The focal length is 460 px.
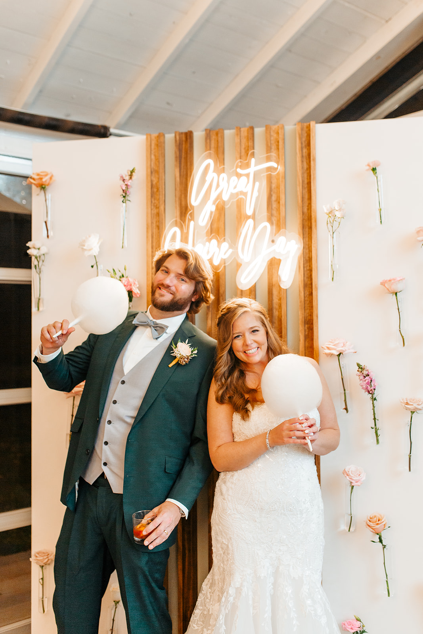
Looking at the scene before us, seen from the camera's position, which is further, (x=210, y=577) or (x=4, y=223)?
(x=4, y=223)

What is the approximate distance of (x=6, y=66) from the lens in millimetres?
2889

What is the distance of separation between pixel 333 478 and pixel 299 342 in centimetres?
74

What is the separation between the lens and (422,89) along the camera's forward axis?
121 inches

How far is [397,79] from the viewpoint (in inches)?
125

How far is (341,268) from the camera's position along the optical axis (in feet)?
8.12

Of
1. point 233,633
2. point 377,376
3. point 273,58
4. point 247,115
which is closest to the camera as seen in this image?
point 233,633

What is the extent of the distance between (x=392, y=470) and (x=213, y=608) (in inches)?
43.3

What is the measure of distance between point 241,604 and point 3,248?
2.60 m

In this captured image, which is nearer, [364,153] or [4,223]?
[364,153]

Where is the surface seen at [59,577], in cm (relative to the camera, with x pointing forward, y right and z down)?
(216, -72, 123)

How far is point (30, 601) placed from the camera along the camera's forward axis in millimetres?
3006

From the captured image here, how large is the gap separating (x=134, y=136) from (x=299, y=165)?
3.36ft

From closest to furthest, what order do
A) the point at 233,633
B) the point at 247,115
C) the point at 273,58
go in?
the point at 233,633
the point at 273,58
the point at 247,115

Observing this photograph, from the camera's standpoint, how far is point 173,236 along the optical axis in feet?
8.64

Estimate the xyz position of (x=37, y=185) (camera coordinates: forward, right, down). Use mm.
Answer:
(2750, -1046, -794)

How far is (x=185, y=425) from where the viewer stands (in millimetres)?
2166

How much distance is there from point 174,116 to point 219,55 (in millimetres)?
597

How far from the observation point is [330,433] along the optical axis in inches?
81.7

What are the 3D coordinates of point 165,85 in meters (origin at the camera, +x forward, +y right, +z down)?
(3.20, -0.32, -1.63)

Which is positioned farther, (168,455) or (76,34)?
(76,34)

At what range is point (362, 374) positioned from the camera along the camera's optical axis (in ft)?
7.77

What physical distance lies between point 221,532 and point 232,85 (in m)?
2.87
